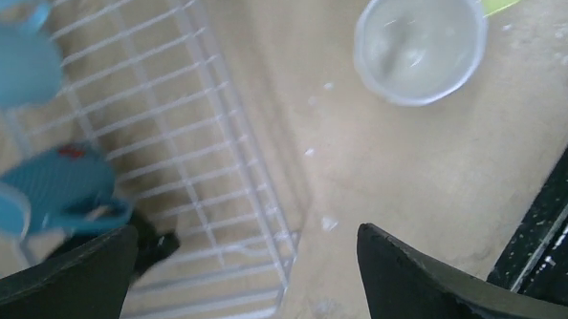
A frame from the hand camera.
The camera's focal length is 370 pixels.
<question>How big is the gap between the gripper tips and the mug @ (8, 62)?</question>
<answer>30.2 centimetres</answer>
